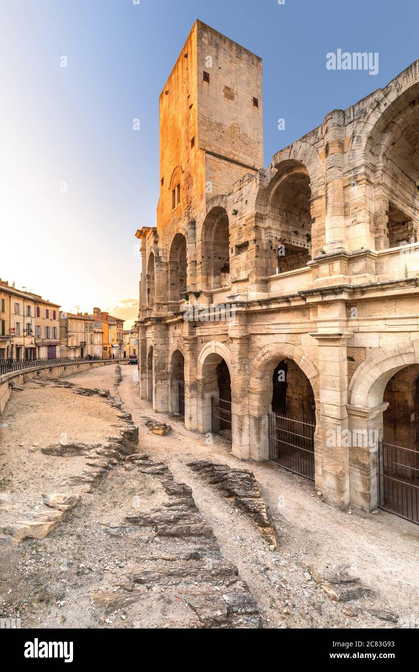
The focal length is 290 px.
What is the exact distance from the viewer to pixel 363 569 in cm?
592

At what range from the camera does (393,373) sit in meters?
7.69

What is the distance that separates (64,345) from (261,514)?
1724 inches

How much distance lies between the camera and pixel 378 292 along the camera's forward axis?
7.33 meters

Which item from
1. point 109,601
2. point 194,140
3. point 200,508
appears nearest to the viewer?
point 109,601

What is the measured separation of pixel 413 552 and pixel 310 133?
11600mm

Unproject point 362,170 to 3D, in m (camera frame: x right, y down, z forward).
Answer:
(4.20, -4.54, 7.89)

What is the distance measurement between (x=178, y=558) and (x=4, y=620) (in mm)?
2682

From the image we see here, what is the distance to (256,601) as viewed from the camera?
4.93 metres

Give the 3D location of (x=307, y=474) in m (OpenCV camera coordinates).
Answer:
(3.48, 4.91, 10.16)

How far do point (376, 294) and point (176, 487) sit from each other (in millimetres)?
7342

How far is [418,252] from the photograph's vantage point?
7039 mm

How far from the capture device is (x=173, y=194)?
1794 centimetres

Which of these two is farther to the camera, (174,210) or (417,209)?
(174,210)

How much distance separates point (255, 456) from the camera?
11125mm

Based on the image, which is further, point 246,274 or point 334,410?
point 246,274

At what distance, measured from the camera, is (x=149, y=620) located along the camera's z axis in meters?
3.94

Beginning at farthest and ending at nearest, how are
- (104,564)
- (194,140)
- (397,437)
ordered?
(194,140)
(397,437)
(104,564)

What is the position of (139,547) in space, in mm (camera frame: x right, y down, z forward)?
(-1358, 4103, 5590)

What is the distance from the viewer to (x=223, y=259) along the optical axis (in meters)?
15.0

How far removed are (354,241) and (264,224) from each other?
4.07m

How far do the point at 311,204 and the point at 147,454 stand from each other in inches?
389
